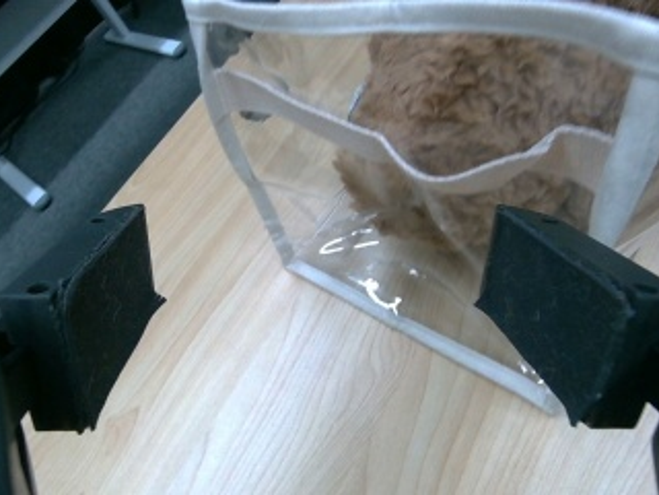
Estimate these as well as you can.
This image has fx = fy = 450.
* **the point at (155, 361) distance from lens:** 33.8cm
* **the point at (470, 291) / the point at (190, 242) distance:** 23.5cm
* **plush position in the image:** (482, 93)
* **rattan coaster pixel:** no rattan coaster in this image
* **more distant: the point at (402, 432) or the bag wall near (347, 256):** the bag wall near (347, 256)
